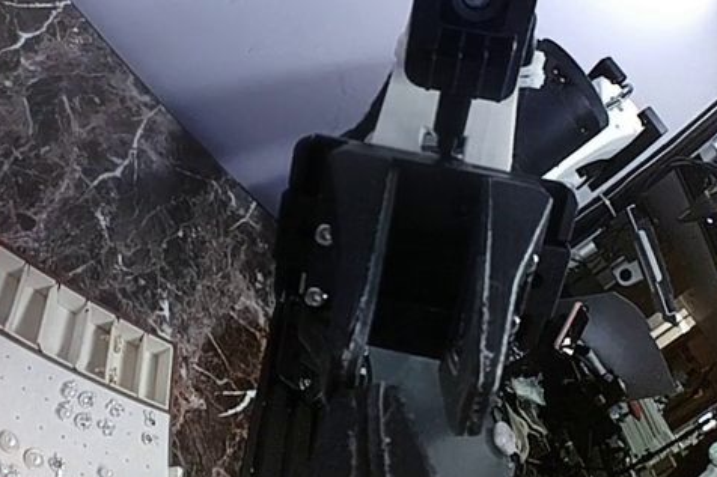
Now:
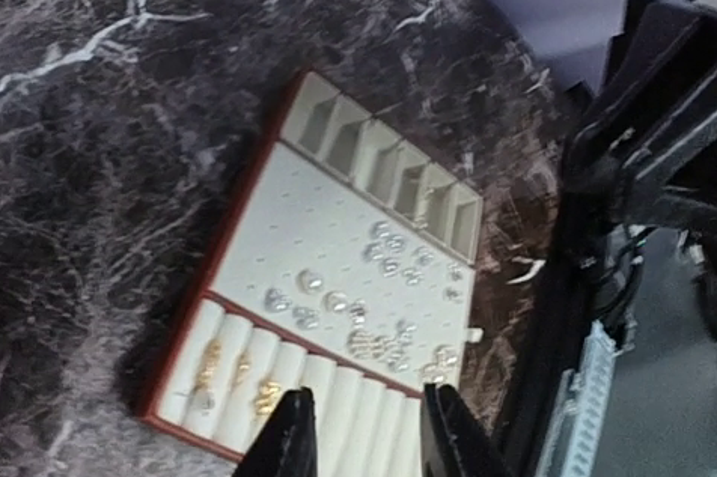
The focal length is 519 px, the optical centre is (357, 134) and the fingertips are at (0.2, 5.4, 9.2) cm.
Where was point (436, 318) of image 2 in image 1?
[135, 462]
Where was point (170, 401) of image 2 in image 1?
out of view
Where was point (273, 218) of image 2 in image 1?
out of view
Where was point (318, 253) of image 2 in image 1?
[14, 415]
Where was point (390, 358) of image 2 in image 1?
out of view
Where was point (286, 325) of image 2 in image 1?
out of view
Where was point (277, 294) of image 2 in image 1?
out of view
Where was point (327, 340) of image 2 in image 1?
out of view
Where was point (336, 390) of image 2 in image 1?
out of view
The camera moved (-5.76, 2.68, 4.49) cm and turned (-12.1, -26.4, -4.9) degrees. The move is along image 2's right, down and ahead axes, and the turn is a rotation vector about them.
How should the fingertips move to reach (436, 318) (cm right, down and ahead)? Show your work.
Same point in image 1: (135, 462)
Lens distortion: too large to triangulate
Depth by eye ≈ 27.3 cm
Right of the camera ≈ 4.3 cm
Down from the camera ≈ 10.2 cm
From the fingertips = (right, down, depth) - fingertips = (4.3, 10.2, 27.3) - (0.2, 5.4, 9.2) = (4.1, 4.8, 18.1) cm
Would closing now pinch that exact spot? no
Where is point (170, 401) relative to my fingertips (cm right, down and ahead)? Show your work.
Same point in image 1: out of view, so can't triangulate
Depth by eye ≈ 17.2 cm
Right of the camera ≈ -7.2 cm
Down from the camera ≈ 10.2 cm
From the fingertips = (right, down, depth) - fingertips = (-7.2, 10.2, 17.2) - (0.2, 5.4, 9.2) = (-7.4, 4.8, 8.0) cm
Would closing now pinch that exact spot? no
